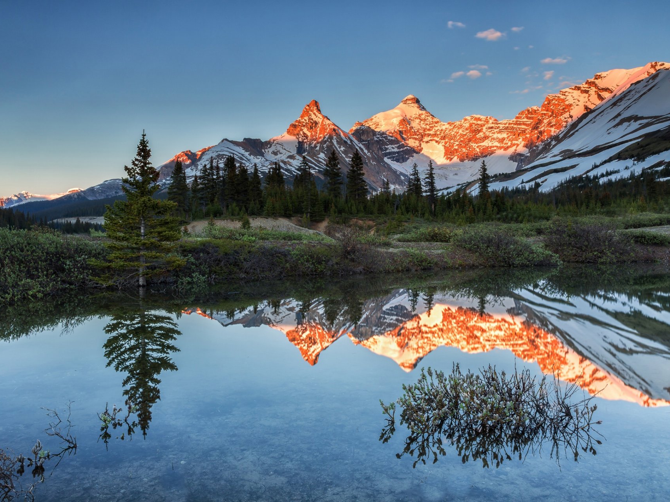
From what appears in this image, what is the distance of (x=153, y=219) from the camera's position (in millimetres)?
17405

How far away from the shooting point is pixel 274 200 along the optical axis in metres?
58.4

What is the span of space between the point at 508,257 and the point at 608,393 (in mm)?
23220

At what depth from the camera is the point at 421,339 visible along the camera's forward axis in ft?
32.2

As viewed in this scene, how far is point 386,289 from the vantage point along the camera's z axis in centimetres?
1869

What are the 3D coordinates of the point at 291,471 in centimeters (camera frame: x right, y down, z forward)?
(-43, 219, 451)

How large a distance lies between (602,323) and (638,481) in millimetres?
7718

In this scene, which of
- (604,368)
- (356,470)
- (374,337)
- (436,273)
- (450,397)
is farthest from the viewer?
(436,273)

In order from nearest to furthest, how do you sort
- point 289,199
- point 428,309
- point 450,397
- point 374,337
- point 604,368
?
point 450,397
point 604,368
point 374,337
point 428,309
point 289,199

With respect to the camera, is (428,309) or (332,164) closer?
(428,309)

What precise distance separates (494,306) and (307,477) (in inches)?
424

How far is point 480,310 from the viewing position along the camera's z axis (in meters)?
13.2

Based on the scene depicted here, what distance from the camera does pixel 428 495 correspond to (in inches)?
163

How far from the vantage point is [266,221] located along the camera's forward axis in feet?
180

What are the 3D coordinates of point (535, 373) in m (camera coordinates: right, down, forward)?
(3.15, 1.93, 7.18)

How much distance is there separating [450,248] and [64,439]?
2698 cm

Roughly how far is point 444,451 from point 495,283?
16237mm

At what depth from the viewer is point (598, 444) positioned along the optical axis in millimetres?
4997

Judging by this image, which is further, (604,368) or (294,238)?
(294,238)

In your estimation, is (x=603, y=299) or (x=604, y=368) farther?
(x=603, y=299)

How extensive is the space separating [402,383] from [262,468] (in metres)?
2.99

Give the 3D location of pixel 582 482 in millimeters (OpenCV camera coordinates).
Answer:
(2300, 2162, 4267)

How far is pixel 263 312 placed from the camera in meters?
13.5
